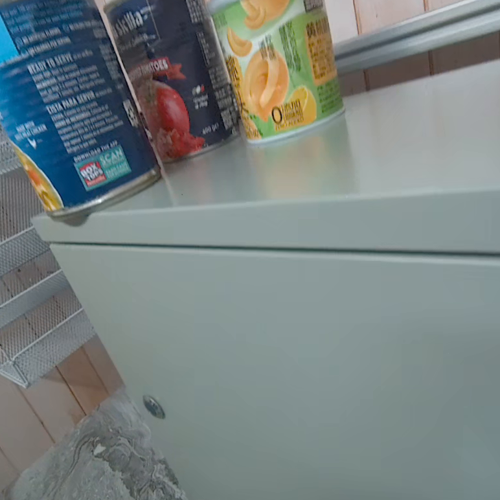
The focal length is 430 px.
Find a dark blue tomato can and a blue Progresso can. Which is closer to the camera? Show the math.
Dark blue tomato can: pixel (162, 22), depth ≈ 30.2 cm
Blue Progresso can: pixel (32, 38), depth ≈ 23.7 cm
Comparison: 23.7 < 30.2
Closer to the camera: blue Progresso can
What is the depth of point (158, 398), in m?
0.386
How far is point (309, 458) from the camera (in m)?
0.271
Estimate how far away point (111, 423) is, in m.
0.707
